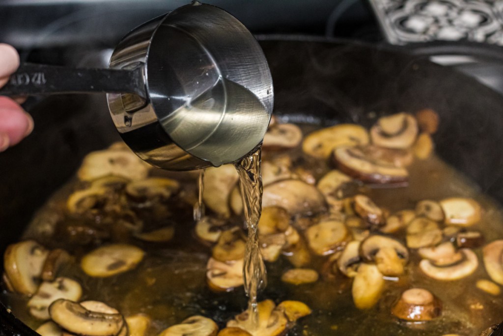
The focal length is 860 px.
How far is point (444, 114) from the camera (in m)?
0.53
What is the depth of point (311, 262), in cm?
44.5
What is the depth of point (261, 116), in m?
0.40
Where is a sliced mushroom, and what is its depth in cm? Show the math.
Position in the image: (368, 168)
Edge pixels: (333, 154), (406, 181)
Apparent size = √((406 - 333)² + (181 - 154)²) = 78 px
True size ≈ 4.6 cm
Depth = focal length · true size / apparent size = 860 · 4.6 / 78 = 50.7 cm
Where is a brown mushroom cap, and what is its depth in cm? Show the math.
Position in the image: (417, 306)
Edge pixels: (393, 307), (441, 305)
Apparent size = √((441 - 393)² + (307 - 305)²) = 48 px
True size ≈ 2.3 cm
Depth = focal length · true size / apparent size = 860 · 2.3 / 48 = 41.2 cm
